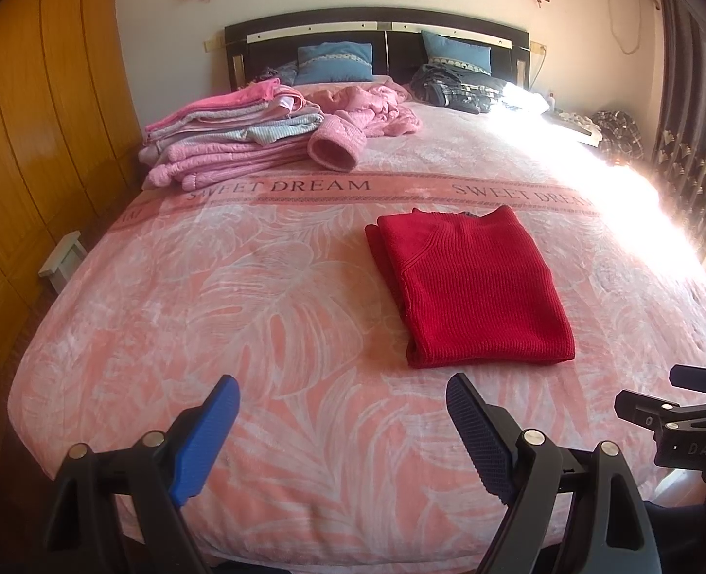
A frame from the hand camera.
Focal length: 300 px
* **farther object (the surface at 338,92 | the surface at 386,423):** the surface at 338,92
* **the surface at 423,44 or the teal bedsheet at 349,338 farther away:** not in this picture
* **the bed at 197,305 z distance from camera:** 0.368 m
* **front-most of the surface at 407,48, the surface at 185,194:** the surface at 185,194
